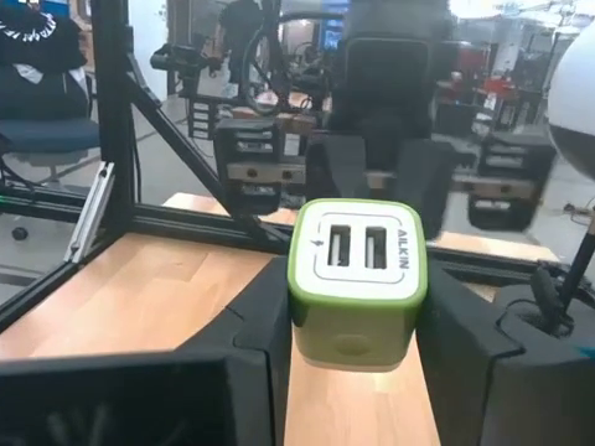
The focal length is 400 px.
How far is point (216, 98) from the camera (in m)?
2.125
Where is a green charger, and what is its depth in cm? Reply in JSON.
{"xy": [356, 274], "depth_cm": 9.1}
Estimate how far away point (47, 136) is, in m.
2.104
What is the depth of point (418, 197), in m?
0.191
